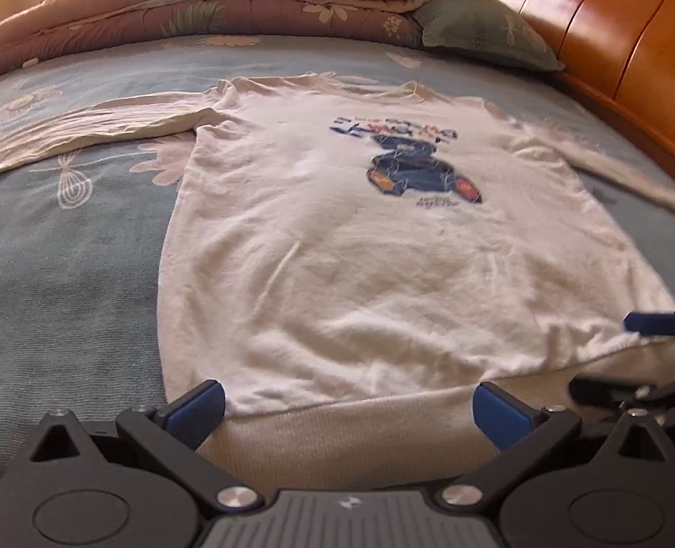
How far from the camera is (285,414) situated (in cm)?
15.5

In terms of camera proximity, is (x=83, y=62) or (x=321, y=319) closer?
(x=321, y=319)

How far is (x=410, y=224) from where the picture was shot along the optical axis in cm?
26.7

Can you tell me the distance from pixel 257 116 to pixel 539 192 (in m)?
0.312

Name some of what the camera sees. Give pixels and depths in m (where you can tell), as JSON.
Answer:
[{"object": "blue-grey floral sheet", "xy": [46, 267], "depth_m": 0.198}, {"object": "wooden headboard", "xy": [662, 61]}, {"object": "white long-sleeved sweatshirt", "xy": [353, 255], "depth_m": 0.236}]

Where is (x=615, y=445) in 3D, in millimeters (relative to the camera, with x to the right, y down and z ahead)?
(63, 38, 63)

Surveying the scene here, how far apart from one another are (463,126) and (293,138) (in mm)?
225

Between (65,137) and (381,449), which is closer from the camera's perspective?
(381,449)

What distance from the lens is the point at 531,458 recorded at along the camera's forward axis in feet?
0.216

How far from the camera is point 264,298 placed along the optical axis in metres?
0.203

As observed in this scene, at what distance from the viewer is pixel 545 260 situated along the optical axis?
260 mm

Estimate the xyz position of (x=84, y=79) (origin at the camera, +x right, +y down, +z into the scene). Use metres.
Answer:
(-0.450, -0.353, 0.506)

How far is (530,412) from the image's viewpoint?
3.88 inches

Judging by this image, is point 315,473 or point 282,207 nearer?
point 315,473

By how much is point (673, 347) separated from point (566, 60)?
3.373 feet

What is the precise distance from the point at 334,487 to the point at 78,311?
16.8 cm

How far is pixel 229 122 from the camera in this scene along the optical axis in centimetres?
36.1

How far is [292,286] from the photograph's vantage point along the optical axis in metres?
0.210
